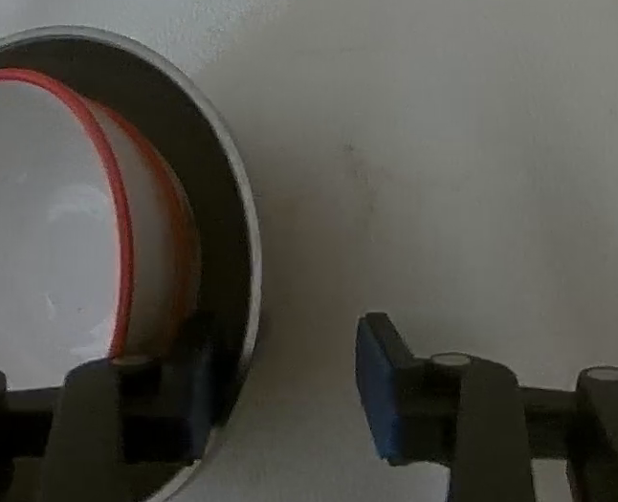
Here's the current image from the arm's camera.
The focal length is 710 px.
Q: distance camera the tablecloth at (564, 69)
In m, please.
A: about 0.182 m
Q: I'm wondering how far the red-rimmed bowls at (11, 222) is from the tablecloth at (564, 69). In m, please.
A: about 0.150 m
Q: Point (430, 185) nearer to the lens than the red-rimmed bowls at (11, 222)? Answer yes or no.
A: no
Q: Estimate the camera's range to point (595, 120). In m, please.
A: about 0.178 m
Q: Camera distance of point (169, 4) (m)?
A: about 0.216 m
